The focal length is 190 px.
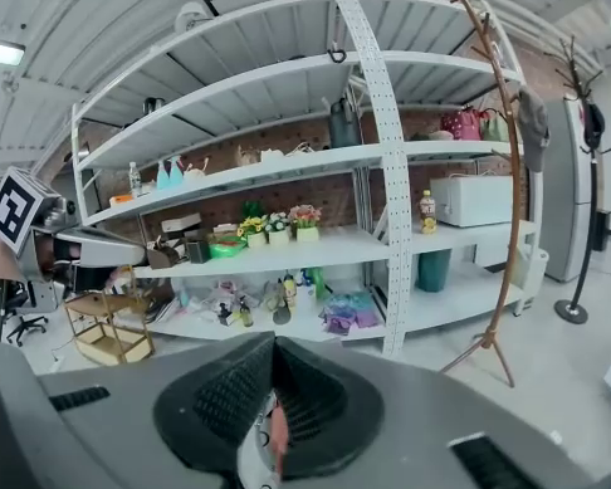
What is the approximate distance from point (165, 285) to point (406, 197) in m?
1.789

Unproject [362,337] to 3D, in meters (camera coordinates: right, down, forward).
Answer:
(0.303, 0.476, 0.922)

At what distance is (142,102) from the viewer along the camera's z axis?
3.102ft

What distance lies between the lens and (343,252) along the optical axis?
2.804 ft

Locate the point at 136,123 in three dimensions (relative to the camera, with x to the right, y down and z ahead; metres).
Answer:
(-0.880, -0.661, 0.680)

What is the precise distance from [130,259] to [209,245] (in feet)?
2.825

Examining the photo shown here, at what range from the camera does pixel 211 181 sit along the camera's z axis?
75.5 centimetres

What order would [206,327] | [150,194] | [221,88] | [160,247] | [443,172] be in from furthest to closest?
[443,172]
[206,327]
[160,247]
[150,194]
[221,88]

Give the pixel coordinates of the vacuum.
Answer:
[278, 433]

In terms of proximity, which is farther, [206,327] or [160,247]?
[206,327]

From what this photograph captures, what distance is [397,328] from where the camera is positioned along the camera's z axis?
2.974 feet

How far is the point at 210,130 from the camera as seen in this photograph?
3.617ft

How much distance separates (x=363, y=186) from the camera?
1.283m

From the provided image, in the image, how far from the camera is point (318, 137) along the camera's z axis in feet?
4.205

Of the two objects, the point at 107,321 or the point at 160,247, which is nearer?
the point at 160,247

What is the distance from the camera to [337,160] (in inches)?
28.31

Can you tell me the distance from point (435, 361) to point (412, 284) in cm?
51.7

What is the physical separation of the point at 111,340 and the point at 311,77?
7.280 ft
